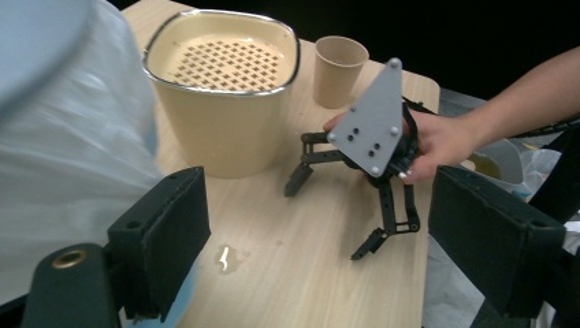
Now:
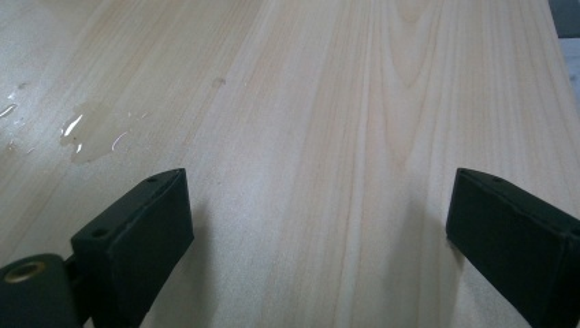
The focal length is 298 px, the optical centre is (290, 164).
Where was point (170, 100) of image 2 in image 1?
[258, 249]
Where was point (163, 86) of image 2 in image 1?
[255, 241]
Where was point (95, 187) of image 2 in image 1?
[229, 286]
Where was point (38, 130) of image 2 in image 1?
[205, 256]
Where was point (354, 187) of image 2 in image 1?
[329, 302]
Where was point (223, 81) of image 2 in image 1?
[281, 242]
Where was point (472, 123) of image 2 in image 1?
[381, 279]
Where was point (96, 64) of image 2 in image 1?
[226, 224]
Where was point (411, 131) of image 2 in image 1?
[355, 279]
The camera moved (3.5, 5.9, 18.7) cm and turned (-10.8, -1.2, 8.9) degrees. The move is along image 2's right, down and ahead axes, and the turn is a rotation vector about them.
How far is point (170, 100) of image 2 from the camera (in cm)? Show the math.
Same point in image 1: (258, 249)
Lens distortion: small
With the camera's turn undone = (258, 249) rotated by (10.8, 1.2, -8.9) degrees = (274, 194)
Shift in x = 274 − 170 = 104 px
Pixels from centre = 274 − 290 = -16 px
Depth = (focal length × move right − pixels from centre × move ahead) ÷ shift = (298 × 3.5 − (-16) × 18.7) ÷ 104 = (1043 − (-299.2)) ÷ 104 = 1342.2 ÷ 104 = 12.9 cm
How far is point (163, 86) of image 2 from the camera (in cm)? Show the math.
Same point in image 1: (255, 241)
Lens distortion: small
With the camera's turn undone = (255, 241) rotated by (10.8, 1.2, -8.9) degrees = (270, 187)
Shift in x = 270 − 163 = 107 px
Pixels from centre = 270 − 290 = -20 px
Depth = (focal length × move right − pixels from centre × move ahead) ÷ shift = (298 × 3.5 − (-20) × 18.7) ÷ 107 = (1043 − (-374)) ÷ 107 = 1417 ÷ 107 = 13.2 cm
